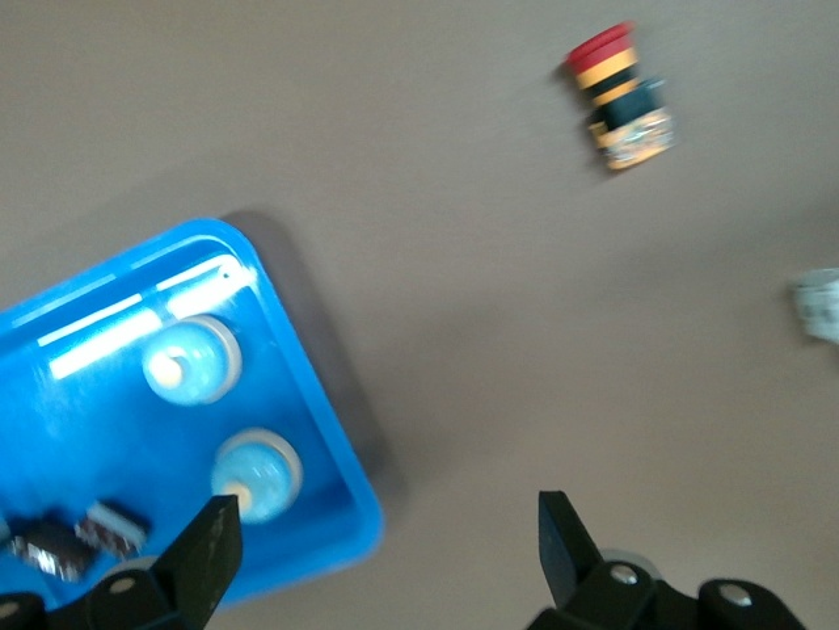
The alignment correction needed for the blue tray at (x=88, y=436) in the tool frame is 25.1 centimeters left and 6.1 centimeters down.
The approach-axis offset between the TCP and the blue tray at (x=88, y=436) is 23.0 centimeters.
